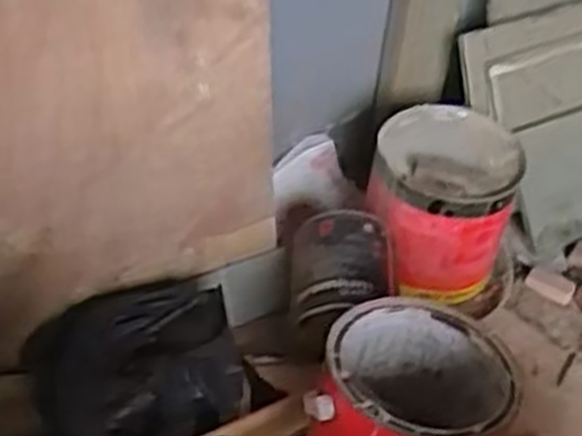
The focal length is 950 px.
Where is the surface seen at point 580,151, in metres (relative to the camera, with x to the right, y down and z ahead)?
(0.336, -0.078, 1.136)

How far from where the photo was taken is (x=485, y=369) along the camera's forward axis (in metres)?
0.80

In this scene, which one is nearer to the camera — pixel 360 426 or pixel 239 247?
pixel 360 426

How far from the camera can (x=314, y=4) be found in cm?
101.1

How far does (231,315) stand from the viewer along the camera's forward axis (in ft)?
3.33

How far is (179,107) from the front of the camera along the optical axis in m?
0.89

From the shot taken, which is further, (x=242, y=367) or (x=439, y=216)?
(x=439, y=216)

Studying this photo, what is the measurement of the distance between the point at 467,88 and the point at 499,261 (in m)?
0.20

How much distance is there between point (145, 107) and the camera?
2.821 ft

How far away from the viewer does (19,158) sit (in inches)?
31.06

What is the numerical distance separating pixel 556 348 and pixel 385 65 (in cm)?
37.2

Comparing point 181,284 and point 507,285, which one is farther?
point 507,285

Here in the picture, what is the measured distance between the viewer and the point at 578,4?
115.3 cm

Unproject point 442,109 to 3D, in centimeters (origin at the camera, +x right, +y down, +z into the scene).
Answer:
(16.4, -11.9, 104.8)

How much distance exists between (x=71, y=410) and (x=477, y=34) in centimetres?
61.0

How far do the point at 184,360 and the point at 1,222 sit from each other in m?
0.21

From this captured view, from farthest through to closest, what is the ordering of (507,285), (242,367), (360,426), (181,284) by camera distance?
(507,285) → (181,284) → (242,367) → (360,426)

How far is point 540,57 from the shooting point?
44.21 inches

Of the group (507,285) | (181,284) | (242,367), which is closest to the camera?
(242,367)

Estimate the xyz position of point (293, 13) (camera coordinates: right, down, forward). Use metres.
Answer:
(0.002, -0.214, 0.990)

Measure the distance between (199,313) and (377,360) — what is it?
18.1 centimetres

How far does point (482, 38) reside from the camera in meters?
1.09

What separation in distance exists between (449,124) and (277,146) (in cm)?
20.3
